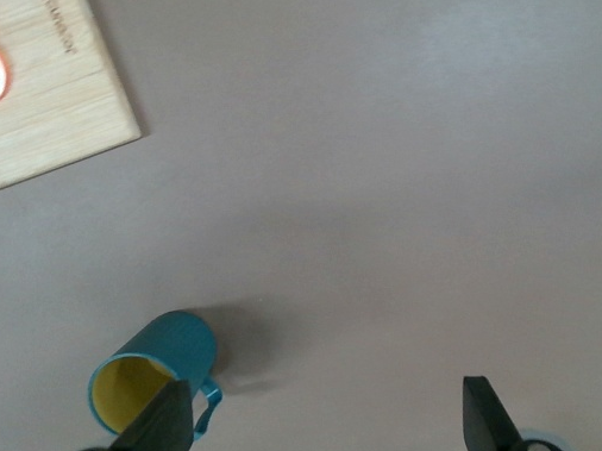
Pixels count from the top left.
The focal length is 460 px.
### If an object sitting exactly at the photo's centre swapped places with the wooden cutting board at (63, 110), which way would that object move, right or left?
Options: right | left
left

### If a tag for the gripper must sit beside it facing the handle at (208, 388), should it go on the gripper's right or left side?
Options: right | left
left

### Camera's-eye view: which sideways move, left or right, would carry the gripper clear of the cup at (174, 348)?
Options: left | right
right

